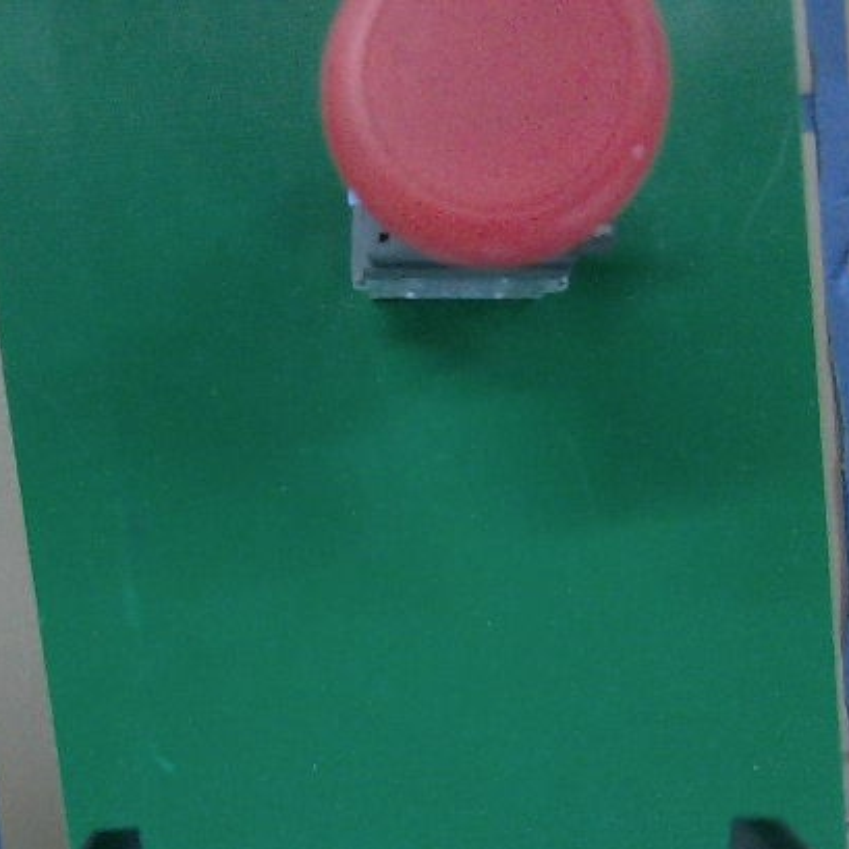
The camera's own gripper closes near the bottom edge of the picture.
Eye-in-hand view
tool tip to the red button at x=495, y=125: 112mm.
